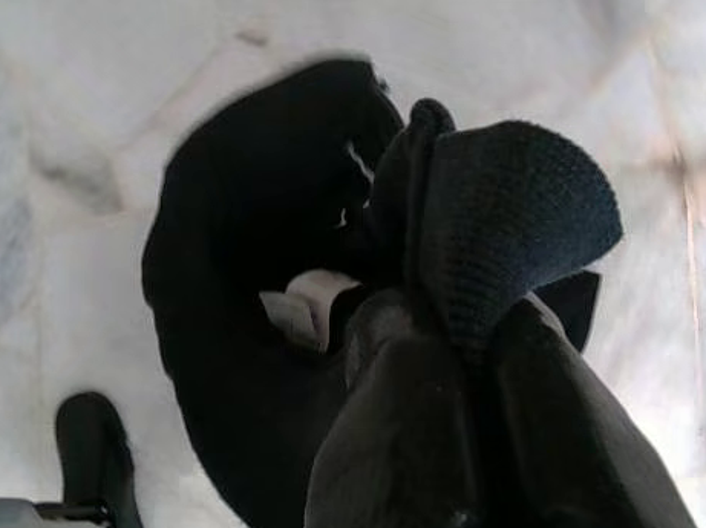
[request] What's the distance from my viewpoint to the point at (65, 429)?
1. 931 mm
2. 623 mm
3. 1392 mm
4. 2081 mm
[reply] 2
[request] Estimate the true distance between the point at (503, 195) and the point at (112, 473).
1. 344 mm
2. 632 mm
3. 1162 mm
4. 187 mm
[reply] 2
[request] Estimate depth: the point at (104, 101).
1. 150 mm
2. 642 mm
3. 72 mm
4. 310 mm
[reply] 2
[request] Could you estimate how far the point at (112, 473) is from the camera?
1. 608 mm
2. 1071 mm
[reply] 1
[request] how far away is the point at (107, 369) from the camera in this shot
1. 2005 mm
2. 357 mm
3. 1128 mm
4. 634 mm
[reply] 4
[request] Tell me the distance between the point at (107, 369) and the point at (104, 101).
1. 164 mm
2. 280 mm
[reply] 2
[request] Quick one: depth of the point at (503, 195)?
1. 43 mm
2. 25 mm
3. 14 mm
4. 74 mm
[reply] 4
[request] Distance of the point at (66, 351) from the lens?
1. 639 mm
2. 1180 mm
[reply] 1
